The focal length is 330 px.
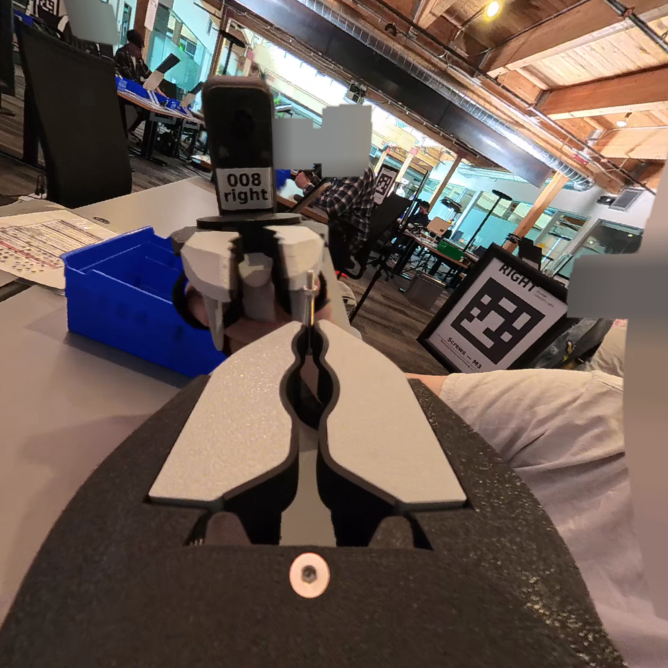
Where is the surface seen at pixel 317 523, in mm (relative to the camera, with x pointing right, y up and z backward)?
(-19, -203, -343)

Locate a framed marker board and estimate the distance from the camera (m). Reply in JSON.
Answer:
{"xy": [495, 313], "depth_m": 0.821}

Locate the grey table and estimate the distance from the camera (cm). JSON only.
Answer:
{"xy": [6, 398], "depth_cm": 28.9}

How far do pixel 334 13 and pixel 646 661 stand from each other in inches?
245.76

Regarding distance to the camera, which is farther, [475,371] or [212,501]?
[475,371]

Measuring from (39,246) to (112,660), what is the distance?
26.86 inches

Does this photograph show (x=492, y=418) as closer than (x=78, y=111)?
Yes

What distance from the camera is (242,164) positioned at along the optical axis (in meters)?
0.230

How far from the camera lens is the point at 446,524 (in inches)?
2.39

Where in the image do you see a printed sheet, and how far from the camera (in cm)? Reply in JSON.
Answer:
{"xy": [26, 237], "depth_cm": 51.5}

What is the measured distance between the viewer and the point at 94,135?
1.070 meters

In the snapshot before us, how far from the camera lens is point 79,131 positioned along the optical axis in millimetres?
996

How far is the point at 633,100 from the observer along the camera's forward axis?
4.102 m

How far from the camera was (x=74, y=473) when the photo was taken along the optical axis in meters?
0.265

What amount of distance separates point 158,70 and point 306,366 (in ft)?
16.067

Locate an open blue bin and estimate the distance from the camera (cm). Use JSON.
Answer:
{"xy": [125, 293], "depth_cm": 36.3}

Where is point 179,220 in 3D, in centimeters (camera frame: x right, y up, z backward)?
(-49.4, 35.5, -102.3)

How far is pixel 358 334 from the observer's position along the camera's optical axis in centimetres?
85.3

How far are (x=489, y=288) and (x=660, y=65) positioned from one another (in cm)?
527.9

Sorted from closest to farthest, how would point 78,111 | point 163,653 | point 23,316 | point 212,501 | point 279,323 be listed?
point 163,653
point 212,501
point 279,323
point 23,316
point 78,111

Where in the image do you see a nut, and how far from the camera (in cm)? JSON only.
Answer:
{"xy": [310, 289], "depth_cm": 14.4}

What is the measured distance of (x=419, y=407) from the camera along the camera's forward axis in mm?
87
